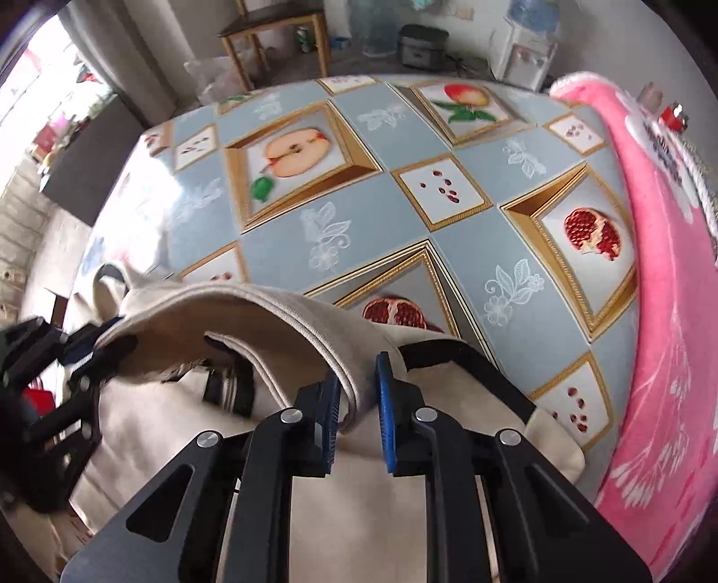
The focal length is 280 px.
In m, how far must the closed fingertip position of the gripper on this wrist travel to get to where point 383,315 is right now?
0.07

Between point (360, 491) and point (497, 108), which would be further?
point (497, 108)

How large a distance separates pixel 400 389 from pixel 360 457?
8.5 cm

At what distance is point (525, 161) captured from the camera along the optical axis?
0.710 ft

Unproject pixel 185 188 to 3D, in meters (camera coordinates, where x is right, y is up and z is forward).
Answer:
(-0.190, 0.121, 0.248)

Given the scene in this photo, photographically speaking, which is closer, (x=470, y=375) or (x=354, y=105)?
(x=470, y=375)

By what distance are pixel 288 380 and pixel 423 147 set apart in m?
0.23

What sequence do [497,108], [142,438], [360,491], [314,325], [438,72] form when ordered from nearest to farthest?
[314,325]
[360,491]
[142,438]
[497,108]
[438,72]

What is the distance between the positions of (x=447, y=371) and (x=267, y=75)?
1589 millimetres

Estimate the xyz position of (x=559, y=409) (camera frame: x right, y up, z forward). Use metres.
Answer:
(0.144, -0.080, 0.143)

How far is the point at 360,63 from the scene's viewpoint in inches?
40.38

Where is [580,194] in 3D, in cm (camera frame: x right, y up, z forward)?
(21.4, 9.7, 18.5)

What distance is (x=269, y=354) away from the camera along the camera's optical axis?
0.13 meters

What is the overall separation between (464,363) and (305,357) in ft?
0.34

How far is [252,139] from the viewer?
257 millimetres

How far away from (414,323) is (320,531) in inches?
6.34

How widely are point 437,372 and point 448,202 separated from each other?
13.9 centimetres

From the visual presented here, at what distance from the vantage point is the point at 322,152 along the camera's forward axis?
240mm

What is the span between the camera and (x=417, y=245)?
20.5cm

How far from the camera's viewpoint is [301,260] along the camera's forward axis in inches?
8.23

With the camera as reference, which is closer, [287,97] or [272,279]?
[272,279]

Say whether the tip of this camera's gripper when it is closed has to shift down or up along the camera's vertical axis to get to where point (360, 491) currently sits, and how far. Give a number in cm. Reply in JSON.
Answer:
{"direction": "down", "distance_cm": 8.1}

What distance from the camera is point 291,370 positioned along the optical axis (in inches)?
5.09

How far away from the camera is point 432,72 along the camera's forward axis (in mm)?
979

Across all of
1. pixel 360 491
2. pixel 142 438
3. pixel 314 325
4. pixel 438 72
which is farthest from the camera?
pixel 438 72

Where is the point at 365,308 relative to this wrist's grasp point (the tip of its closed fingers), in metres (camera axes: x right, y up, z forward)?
(0.006, 0.028, 0.065)

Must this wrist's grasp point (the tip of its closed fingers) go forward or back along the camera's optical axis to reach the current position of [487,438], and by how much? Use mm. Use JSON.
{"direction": "back", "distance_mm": 60}
